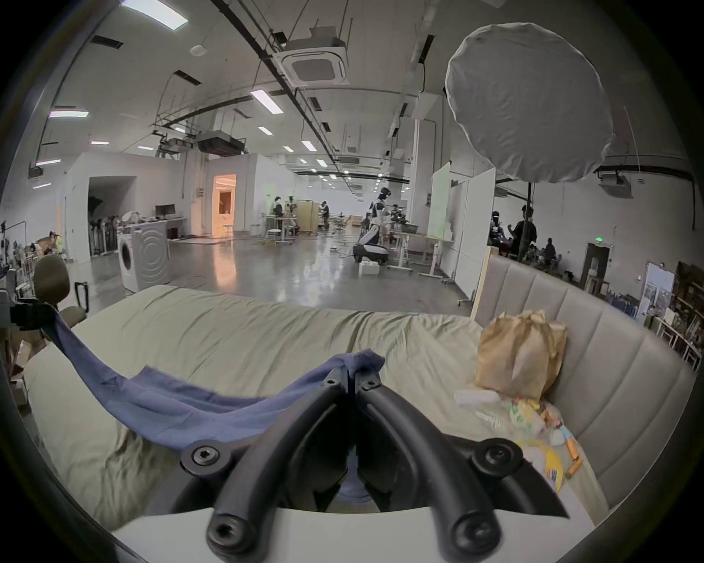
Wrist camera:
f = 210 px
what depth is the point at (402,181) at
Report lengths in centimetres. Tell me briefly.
The z-distance from the camera to the point at (402,181) is 678.7 centimetres.
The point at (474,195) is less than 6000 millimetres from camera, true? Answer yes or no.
yes
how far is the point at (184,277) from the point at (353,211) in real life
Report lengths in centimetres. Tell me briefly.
As the crow flies, the point at (353,211) to the point at (184,277) is 603.6 centimetres.
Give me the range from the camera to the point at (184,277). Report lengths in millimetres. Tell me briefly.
Looking through the camera, the point at (184,277) is about 2497 millimetres away.
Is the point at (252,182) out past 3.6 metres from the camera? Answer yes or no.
yes
